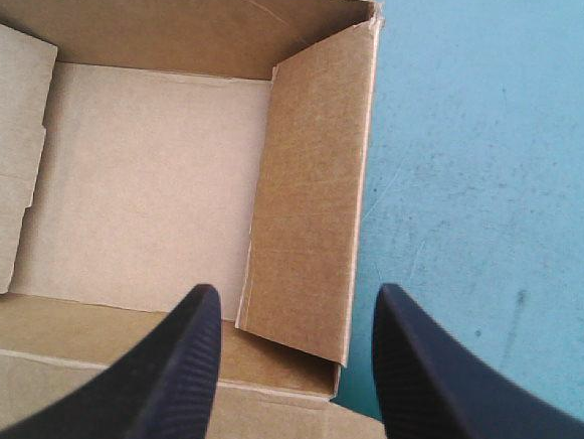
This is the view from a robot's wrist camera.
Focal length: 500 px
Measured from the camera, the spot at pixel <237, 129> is 339 mm away.
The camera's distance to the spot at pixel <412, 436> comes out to 91 mm.
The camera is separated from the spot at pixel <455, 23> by 364 mm.
